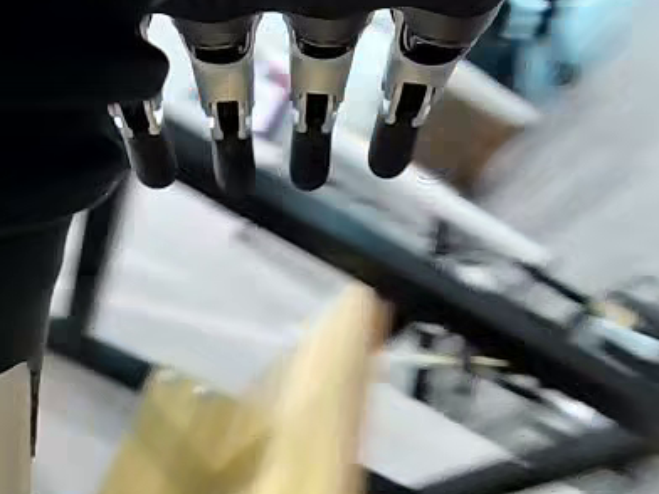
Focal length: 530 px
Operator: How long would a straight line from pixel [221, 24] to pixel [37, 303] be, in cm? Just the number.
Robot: 7.2
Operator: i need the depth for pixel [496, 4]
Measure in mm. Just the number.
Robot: 96
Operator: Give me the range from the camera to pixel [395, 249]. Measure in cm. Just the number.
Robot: 30.6
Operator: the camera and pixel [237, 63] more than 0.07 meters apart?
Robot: Yep
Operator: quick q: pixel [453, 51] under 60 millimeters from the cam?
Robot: Nope
